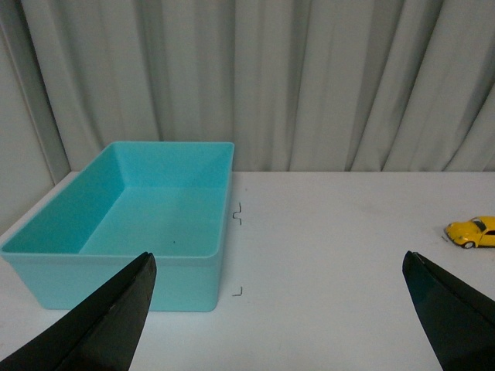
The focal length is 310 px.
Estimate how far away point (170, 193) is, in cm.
60.9
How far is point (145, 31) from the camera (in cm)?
52.5
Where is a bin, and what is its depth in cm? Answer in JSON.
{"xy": [194, 279], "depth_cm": 33.7}
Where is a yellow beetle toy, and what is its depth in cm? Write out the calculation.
Pixel: (473, 230)
Endpoints: (469, 220), (470, 247)
Size in pixels = sqrt((470 - 469)^2 + (247 - 220)^2) = 27 px
Real size ≈ 4.2 cm
Distance = focal length * real size / size in pixels = 310 * 4.2 / 27 = 48.2 cm
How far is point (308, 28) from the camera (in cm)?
51.1
